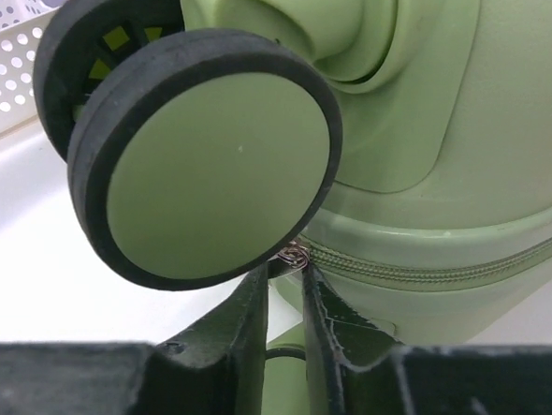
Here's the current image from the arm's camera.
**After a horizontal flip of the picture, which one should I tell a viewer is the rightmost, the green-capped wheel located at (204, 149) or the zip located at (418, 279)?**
The green-capped wheel

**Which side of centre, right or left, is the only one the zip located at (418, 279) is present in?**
Right

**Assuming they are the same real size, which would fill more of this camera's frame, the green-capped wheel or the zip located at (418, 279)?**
The green-capped wheel

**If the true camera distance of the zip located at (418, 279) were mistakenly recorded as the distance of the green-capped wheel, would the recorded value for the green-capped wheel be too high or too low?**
Too high

